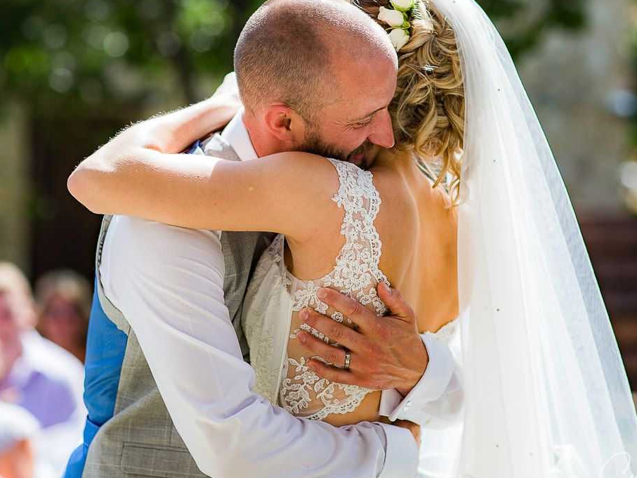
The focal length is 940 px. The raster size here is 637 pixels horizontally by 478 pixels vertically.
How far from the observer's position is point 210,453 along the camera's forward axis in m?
1.78

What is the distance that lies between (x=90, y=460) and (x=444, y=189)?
1.03 m

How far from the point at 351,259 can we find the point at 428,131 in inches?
17.7

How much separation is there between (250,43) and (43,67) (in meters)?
5.76

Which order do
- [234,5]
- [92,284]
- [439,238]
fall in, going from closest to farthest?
[439,238], [234,5], [92,284]

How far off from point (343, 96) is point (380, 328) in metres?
0.49

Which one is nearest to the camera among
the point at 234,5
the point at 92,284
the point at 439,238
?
the point at 439,238

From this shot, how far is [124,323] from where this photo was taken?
78.1 inches

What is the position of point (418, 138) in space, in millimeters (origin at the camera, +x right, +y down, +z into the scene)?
(236, -235, 2195)

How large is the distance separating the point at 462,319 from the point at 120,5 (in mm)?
4912

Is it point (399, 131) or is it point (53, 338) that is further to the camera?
point (53, 338)

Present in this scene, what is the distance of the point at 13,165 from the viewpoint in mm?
11098

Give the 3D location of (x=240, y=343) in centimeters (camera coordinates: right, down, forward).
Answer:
(-17, 23, 203)

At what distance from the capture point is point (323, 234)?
187 centimetres

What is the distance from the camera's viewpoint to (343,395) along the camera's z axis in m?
2.00

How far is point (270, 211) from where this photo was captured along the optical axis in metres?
1.81

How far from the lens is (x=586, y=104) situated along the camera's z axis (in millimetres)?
12148

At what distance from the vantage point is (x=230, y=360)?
1782mm

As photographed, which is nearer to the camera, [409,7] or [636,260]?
[409,7]

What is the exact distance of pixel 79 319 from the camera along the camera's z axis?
19.8ft

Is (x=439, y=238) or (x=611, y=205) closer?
(x=439, y=238)

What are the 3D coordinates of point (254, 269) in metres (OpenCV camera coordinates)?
(-0.14, 0.07, 2.03)

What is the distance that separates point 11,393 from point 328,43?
368cm
